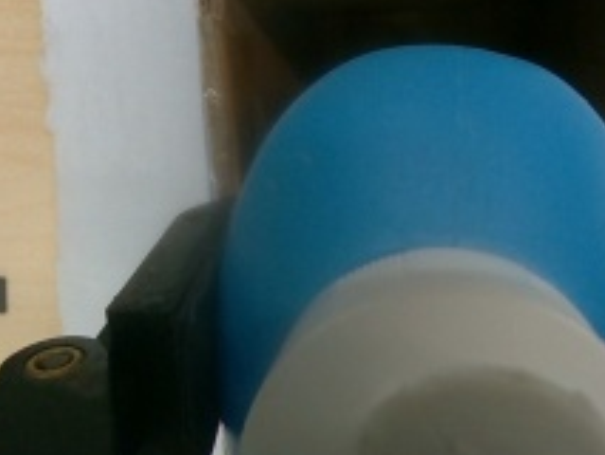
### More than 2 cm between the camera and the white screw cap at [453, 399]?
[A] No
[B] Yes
B

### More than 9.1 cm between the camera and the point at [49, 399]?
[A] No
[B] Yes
A

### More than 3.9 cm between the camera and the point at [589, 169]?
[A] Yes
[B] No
A

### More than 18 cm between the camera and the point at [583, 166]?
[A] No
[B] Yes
A

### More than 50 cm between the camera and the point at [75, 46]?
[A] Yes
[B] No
B

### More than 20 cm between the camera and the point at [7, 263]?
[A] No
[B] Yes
B

